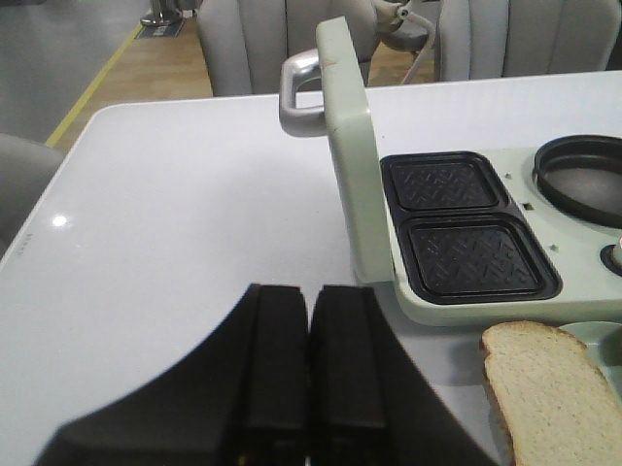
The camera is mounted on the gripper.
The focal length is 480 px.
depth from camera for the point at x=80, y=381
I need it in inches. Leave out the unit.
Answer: 18
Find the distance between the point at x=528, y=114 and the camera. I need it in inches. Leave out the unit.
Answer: 32
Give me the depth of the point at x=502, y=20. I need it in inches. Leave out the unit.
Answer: 52
